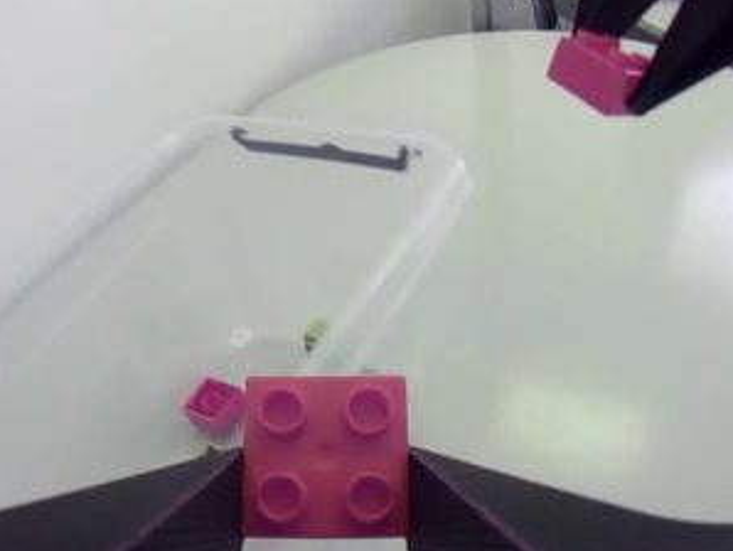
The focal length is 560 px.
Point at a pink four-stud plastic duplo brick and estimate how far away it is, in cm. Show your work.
Position in the image: (325, 453)
Edges: (324, 377), (324, 537)
Apparent span = 537 − 377 = 160 px
Real span ≈ 3.0 cm
Distance = focal length × real span / apparent span = 560 × 3.0 / 160 = 10.5 cm
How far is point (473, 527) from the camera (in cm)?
6.4
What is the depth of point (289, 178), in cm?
34.8
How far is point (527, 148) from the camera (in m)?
0.573
